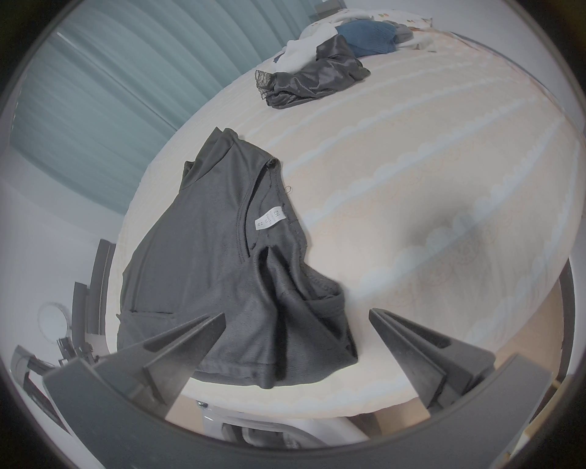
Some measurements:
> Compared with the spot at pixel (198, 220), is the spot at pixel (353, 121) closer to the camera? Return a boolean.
True
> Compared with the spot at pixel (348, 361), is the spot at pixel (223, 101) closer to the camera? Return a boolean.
False
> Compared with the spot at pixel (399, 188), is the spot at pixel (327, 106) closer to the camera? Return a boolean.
False
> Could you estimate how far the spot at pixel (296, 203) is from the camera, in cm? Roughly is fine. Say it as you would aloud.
Sixteen centimetres
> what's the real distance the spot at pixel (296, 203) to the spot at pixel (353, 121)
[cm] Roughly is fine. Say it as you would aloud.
Fourteen centimetres
